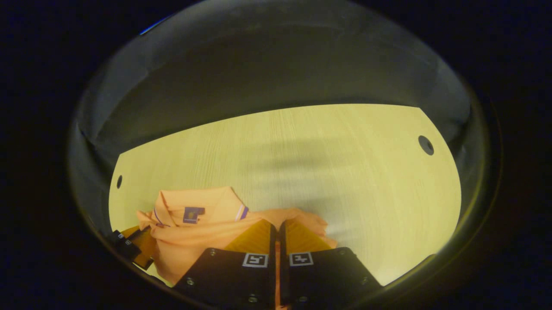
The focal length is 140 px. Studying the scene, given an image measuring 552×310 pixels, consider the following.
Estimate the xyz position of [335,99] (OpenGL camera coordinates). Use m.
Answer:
(0.126, 0.143, -0.252)

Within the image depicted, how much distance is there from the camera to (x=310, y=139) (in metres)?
0.220

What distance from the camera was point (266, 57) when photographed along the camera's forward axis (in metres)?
0.157

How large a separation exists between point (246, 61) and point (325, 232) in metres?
0.293

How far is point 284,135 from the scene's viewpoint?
23.2 cm

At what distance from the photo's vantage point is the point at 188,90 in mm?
186

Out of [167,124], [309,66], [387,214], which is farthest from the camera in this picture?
[167,124]

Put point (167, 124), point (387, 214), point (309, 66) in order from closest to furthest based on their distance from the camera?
point (387, 214) → point (309, 66) → point (167, 124)

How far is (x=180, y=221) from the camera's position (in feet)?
0.512

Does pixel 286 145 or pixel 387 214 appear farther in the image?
pixel 286 145

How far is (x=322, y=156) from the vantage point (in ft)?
0.655

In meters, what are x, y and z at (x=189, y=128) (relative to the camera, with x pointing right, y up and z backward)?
(-0.215, 0.084, -0.285)

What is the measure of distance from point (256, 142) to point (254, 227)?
156mm

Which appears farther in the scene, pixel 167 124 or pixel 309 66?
pixel 167 124

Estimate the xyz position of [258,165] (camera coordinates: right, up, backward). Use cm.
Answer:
(-2.7, -1.2, -20.6)

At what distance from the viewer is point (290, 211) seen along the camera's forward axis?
15.6 centimetres

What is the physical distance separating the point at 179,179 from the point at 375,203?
32.3cm

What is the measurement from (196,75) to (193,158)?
17.4cm

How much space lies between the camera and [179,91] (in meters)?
0.181

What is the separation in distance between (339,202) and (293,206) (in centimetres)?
6.1

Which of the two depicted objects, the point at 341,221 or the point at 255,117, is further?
the point at 255,117

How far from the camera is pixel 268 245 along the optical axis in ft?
0.283

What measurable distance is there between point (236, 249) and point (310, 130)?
0.221 meters
